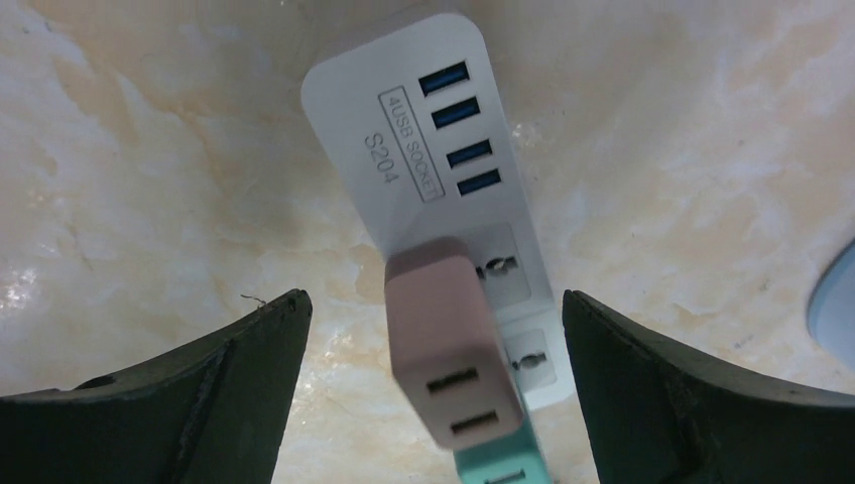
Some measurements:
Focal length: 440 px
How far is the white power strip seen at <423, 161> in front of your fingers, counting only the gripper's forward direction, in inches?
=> 0.6in or so.
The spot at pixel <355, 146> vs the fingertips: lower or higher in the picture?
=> The spot at pixel <355, 146> is higher in the picture.
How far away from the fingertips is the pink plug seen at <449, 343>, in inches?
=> It measures 1.9in.
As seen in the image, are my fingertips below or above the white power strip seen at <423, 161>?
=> In the image, the fingertips are below the white power strip seen at <423, 161>.
